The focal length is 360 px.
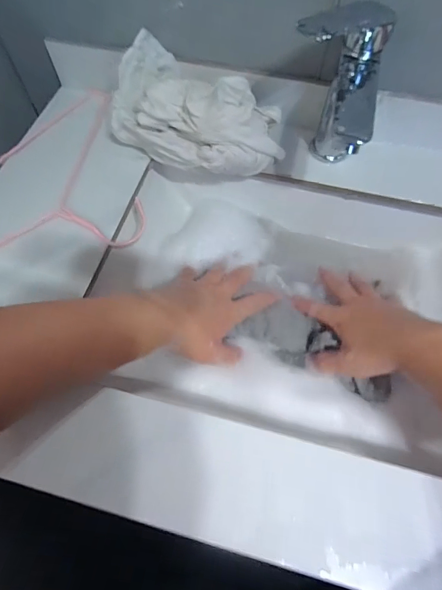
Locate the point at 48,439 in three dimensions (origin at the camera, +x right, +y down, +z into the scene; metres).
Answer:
(-0.148, 0.124, 0.310)

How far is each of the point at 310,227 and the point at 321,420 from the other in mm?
275

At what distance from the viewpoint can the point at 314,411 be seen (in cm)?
39.1

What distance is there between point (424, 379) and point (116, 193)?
39.0cm

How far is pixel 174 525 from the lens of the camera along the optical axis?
282mm

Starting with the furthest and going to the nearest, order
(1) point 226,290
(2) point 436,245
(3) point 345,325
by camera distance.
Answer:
(2) point 436,245 → (1) point 226,290 → (3) point 345,325

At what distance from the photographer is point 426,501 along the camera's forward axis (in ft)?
0.962

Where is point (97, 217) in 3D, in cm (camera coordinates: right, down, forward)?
(-14.6, -9.1, 42.5)

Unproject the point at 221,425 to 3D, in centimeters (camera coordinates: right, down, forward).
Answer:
(0.0, 11.5, 31.9)

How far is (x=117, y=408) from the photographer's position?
0.320 meters

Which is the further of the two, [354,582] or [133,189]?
[133,189]

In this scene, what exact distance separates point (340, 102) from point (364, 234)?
0.203 metres

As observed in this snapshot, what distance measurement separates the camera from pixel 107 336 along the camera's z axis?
0.974ft

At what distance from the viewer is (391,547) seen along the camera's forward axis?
0.912 ft

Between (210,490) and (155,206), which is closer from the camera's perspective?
(210,490)

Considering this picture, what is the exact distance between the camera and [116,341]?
0.990ft

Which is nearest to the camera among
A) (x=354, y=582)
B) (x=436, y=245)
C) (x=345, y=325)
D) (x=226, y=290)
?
(x=354, y=582)

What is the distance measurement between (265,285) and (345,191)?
162mm

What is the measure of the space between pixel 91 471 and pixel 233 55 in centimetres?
50.1

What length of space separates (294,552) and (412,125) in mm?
476

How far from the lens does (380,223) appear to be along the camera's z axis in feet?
1.706

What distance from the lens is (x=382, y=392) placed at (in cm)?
41.2
